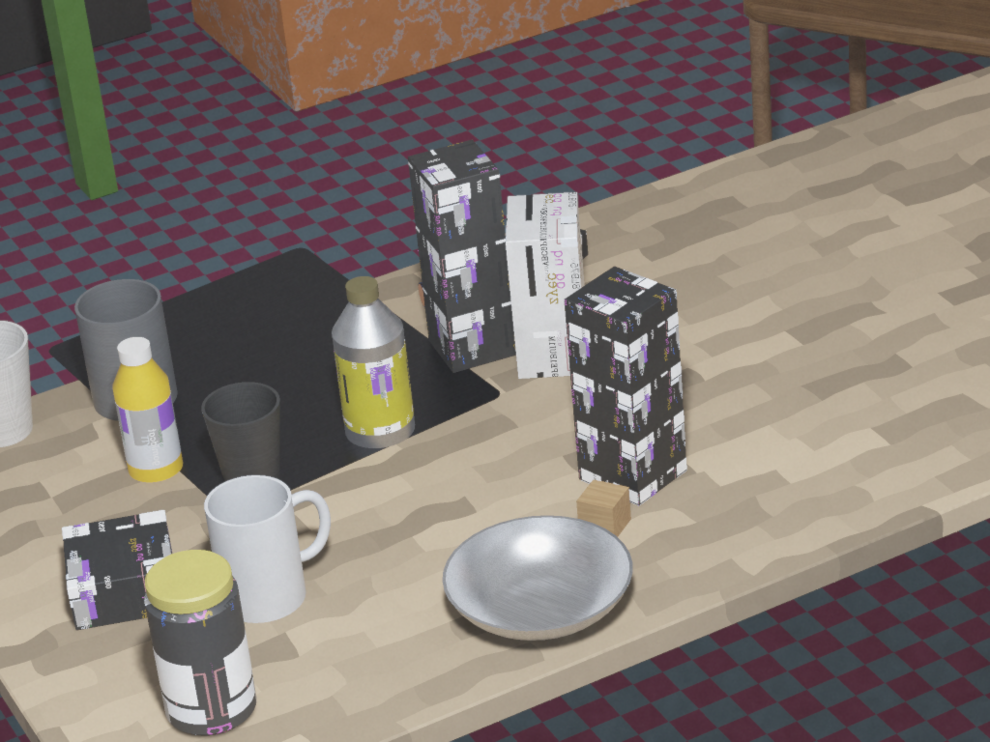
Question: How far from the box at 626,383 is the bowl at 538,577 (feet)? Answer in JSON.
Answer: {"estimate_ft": 0.6}

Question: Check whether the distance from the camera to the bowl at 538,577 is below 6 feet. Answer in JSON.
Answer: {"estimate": false}

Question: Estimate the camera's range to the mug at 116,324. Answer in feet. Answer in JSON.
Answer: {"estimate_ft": 8.9}

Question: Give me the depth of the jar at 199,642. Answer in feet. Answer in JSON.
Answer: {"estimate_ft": 7.6}

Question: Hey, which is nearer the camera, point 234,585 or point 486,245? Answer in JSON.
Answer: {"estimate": "point 234,585"}

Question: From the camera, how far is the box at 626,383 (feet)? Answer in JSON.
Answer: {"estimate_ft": 8.3}

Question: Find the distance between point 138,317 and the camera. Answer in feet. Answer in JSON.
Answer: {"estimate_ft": 8.9}

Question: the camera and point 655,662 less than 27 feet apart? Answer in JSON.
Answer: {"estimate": true}

